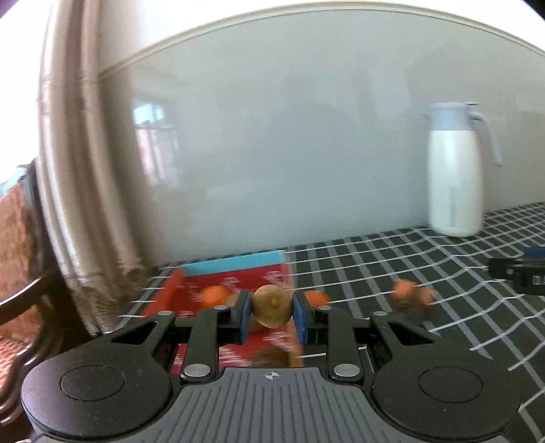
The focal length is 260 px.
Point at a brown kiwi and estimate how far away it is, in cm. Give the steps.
Pixel: (271, 302)
Endpoints: (271, 285), (271, 328)
Size in pixels = 328 − 285 = 43 px
Physical size ≈ 2.3 cm
Depth = focal length × physical size ÷ size in pixels = 260 × 2.3 ÷ 43 = 13.9 cm
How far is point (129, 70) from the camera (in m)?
0.48
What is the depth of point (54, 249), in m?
0.50
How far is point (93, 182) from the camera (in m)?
0.50
